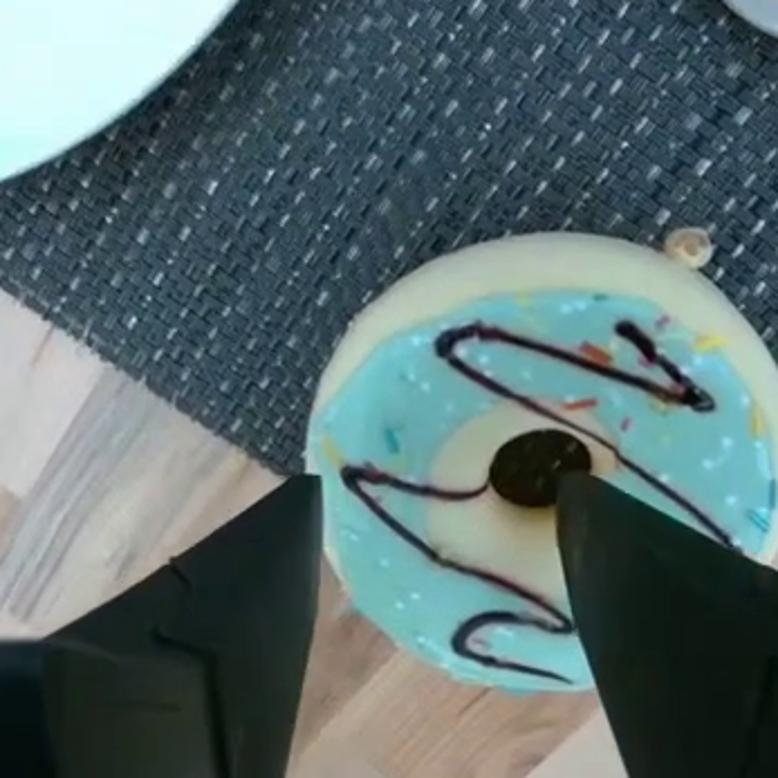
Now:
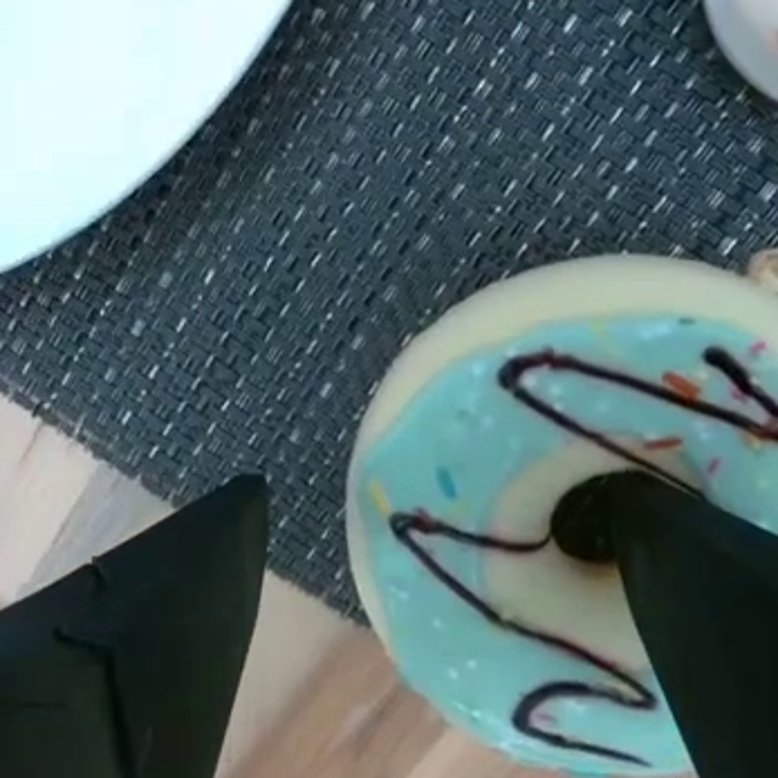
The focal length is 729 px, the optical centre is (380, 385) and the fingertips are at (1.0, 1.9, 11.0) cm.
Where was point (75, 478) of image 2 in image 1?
[83, 379]
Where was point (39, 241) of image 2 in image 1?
[40, 151]
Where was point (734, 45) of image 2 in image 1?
out of view
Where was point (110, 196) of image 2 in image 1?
[111, 110]
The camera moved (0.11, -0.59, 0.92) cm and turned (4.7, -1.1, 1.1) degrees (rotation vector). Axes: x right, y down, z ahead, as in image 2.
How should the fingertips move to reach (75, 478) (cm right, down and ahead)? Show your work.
Same point in image 1: (83, 379)
Lens distortion: small
With the camera's turn undone = (83, 379) rotated by (-4.7, 1.1, -1.1) degrees = (99, 444)
Shift in y = 444 - 478 = -34 px
Pixels from centre = 444 - 385 = 59 px
Depth = (focal length * move down - pixels from centre * move ahead) / shift = (729 * (-0.59) - 59 * 0.92) / (-34) = (-430.11 - 54.28) / (-34) = -484.39 / (-34) = 14.2 cm
Right of the camera = (x - centre x) * depth / focal length = (75 - 380) * 14.2 / 729 = -5.9 cm
Down from the camera = (y - centre y) * depth / focal length = (478 - 385) * 14.2 / 729 = 1.8 cm
Offset = (right, down, depth) - fingertips = (-5.9, 1.8, 14.2) - (1.0, 1.9, 11.0) = (-6.9, -0.1, 3.2) cm
If I closed now, would that point be between the fingertips? no
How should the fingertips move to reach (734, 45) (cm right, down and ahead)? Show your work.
Same point in image 1: out of view, so can't triangulate
Depth by eye: about 10.5 cm
Right of the camera = (x - centre x) * depth / focal length = (734 - 380) * 10.5 / 729 = 5.1 cm
Down from the camera = (y - centre y) * depth / focal length = (45 - 385) * 10.5 / 729 = -4.9 cm
Offset = (right, down, depth) - fingertips = (5.1, -4.9, 10.5) - (1.0, 1.9, 11.0) = (4.1, -6.8, -0.5) cm
If I closed now, would that point be between the fingertips? no
